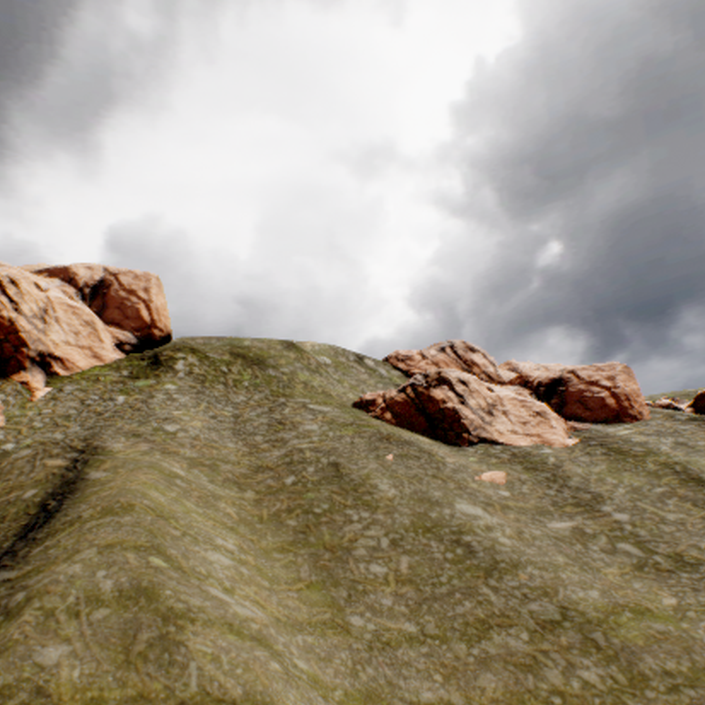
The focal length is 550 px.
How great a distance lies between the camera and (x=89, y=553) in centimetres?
1807

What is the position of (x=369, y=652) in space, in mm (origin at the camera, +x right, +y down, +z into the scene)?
(596, 10554, 17976)

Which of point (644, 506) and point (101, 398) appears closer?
point (644, 506)

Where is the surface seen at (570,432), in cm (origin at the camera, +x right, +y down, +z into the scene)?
(1777, 674, 4353)

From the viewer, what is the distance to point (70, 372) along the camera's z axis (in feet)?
160

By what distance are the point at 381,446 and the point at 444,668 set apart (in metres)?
20.7

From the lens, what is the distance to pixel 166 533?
20.6m

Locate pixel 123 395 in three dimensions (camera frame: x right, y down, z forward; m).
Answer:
(-18.76, 3.80, 45.14)

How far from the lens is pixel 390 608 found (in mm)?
20785

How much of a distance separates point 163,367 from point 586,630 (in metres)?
42.4

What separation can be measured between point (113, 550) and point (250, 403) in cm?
2898

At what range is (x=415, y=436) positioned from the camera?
42061 mm

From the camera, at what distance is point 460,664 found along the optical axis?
18.0 metres

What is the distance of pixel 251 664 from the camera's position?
47.0ft

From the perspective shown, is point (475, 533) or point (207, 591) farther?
point (475, 533)

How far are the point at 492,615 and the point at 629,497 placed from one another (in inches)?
598

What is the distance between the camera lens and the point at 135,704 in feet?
40.6

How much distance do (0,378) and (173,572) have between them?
1428 inches

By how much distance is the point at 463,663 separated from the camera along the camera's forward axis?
1806 centimetres

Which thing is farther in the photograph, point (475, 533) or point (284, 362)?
point (284, 362)

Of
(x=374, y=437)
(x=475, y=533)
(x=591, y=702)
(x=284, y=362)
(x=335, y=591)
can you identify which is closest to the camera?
(x=591, y=702)

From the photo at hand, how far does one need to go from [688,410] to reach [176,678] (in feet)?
168

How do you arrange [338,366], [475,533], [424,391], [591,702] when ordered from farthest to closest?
1. [338,366]
2. [424,391]
3. [475,533]
4. [591,702]
